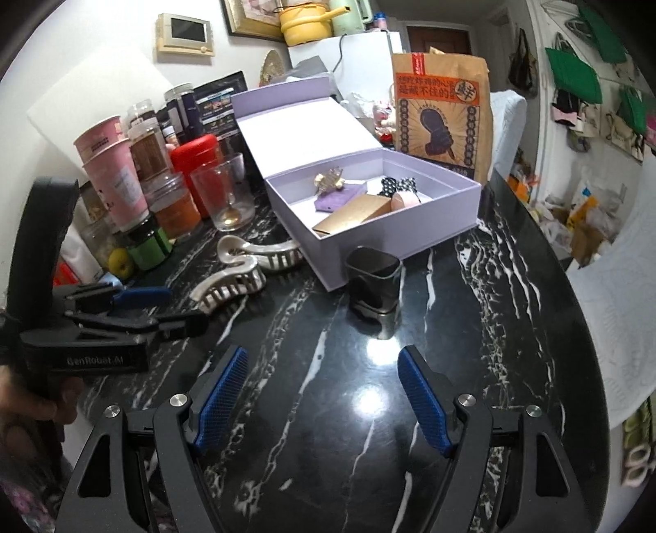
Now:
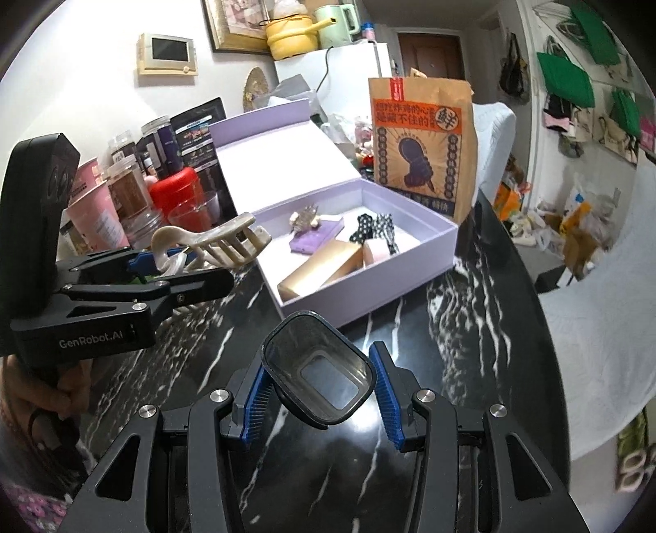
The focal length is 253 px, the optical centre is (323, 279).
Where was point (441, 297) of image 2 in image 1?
[469, 250]
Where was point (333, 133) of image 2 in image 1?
[353, 110]
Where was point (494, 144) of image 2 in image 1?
[506, 126]
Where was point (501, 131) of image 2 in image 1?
[513, 114]
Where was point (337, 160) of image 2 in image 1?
[358, 131]
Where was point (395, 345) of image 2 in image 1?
[431, 289]
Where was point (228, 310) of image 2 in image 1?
hidden
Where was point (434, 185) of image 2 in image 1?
[454, 152]
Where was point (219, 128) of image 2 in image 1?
[241, 99]
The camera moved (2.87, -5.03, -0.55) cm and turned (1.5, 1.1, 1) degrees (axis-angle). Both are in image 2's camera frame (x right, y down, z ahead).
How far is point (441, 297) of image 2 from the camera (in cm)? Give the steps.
Same point in image 1: (469, 250)
Lens distortion: too large to triangulate
Estimated depth ≈ 26.3 cm
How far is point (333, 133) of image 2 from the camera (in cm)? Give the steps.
Same point in image 1: (353, 110)
Lens distortion: too large to triangulate
Estimated depth ≈ 53.0 cm
